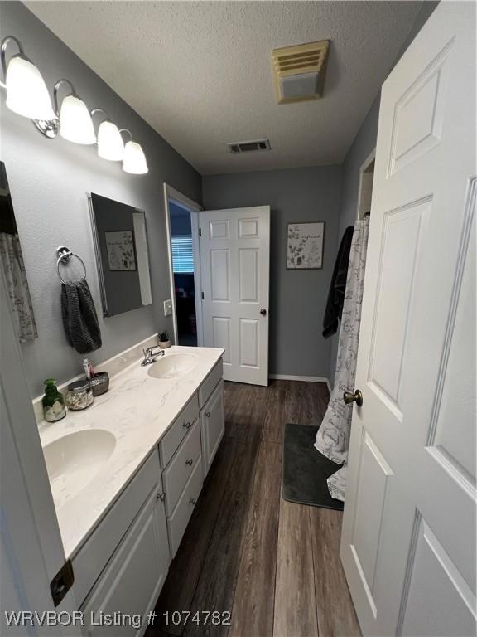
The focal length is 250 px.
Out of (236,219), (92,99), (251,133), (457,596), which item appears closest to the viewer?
(457,596)

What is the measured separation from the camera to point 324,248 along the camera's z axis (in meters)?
2.76

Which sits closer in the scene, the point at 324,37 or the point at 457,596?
the point at 457,596

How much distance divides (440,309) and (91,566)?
1078mm

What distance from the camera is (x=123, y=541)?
0.79 meters

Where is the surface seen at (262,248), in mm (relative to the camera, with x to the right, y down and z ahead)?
(252, -746, 2662)

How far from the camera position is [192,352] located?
181 cm

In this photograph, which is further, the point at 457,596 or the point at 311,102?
the point at 311,102

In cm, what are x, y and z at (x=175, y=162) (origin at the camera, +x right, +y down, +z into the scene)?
(-56, -138, 222)

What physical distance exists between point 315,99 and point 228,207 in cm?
150

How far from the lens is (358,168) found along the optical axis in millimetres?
1942

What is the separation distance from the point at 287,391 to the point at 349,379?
1.14 meters

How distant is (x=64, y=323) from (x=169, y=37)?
138 cm

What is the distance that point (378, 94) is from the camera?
152cm

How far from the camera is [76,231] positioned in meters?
1.23

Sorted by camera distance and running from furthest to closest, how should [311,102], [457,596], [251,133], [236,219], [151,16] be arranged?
1. [236,219]
2. [251,133]
3. [311,102]
4. [151,16]
5. [457,596]

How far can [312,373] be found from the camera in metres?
3.07

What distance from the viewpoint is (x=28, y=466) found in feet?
1.23

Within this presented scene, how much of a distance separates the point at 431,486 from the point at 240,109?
209cm

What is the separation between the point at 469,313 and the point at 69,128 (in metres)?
1.53

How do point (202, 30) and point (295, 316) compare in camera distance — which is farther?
point (295, 316)

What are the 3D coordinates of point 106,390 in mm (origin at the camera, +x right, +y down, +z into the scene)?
(-676, 367, 1277)

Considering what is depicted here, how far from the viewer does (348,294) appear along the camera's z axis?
1808 millimetres
